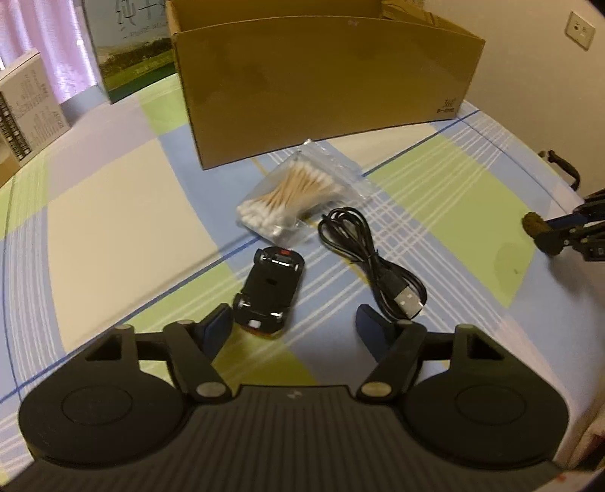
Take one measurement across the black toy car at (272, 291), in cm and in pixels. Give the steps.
True size ≈ 3.2 cm
Endpoints: (245, 280), (295, 301)
Size in pixels = √((295 − 245)² + (301 − 280)²) = 54 px
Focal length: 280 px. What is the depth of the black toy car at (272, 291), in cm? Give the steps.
Depth = focal length × true size ÷ size in pixels = 280 × 3.2 ÷ 54 = 16.6 cm
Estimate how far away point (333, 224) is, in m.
0.198
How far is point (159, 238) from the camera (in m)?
0.201
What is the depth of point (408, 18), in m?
0.296
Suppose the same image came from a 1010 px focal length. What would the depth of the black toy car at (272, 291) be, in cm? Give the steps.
Depth = focal length × true size ÷ size in pixels = 1010 × 3.2 ÷ 54 = 59.9 cm
